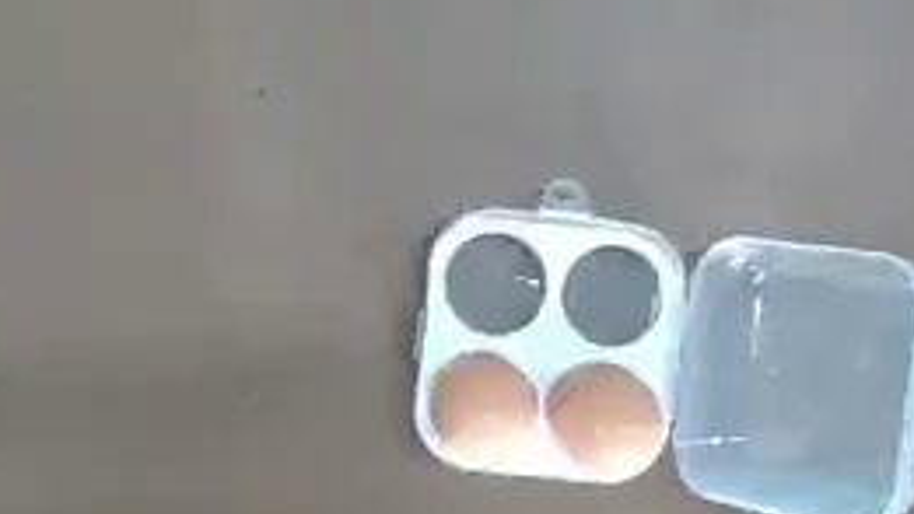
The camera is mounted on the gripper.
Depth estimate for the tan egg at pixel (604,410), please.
20.9 in

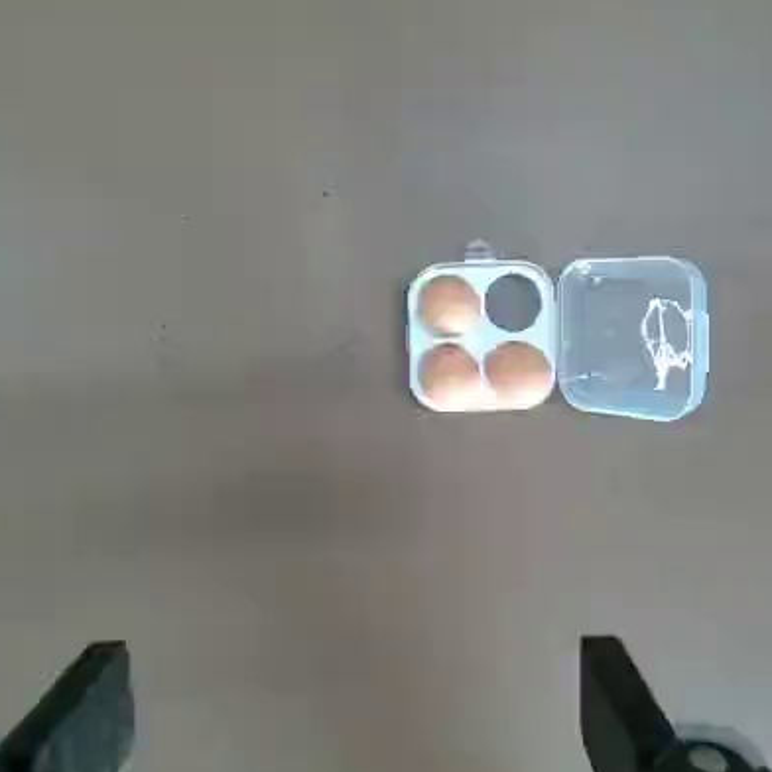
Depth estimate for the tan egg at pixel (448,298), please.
20.8 in

